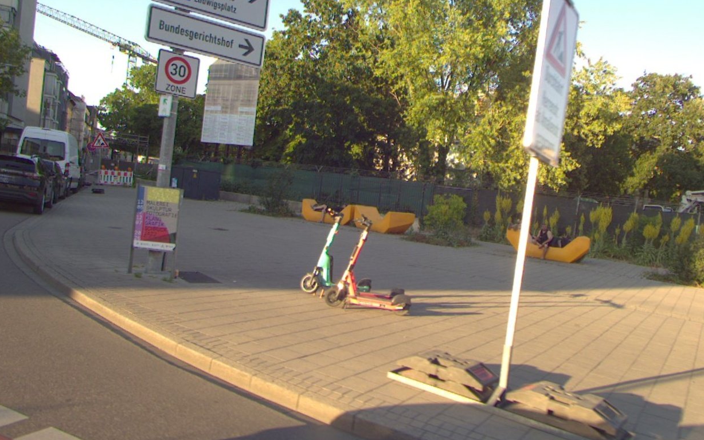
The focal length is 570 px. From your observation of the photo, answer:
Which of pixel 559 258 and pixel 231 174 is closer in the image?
pixel 559 258

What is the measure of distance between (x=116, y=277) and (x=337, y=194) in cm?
2321

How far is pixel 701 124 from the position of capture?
7536 centimetres

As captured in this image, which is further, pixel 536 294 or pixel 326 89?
pixel 326 89

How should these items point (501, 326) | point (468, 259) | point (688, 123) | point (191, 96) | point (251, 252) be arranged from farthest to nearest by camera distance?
point (688, 123)
point (468, 259)
point (251, 252)
point (191, 96)
point (501, 326)

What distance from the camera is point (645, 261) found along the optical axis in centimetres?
2160

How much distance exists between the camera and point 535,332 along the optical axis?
25.1ft

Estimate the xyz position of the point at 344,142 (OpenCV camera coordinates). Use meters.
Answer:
(-0.62, -6.86, 51.96)

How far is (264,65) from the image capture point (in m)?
8.74

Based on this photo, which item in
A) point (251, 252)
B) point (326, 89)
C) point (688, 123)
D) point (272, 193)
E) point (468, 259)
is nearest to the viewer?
point (251, 252)

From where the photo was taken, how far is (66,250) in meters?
9.39

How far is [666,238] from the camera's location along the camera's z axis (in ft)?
72.8

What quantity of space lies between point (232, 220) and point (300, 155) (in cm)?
2494

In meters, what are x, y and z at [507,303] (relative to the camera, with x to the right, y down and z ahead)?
(2.76, 1.41, 9.97)

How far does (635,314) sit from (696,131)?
253 ft

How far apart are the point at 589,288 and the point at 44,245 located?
38.4 feet

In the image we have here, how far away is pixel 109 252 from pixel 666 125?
3243 inches

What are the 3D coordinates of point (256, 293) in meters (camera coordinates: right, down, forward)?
(-1.31, 0.97, 7.88)

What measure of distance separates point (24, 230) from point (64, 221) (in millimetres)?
2827

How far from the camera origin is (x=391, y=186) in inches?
1225

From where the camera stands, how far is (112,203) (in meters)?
21.8

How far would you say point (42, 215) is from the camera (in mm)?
15079
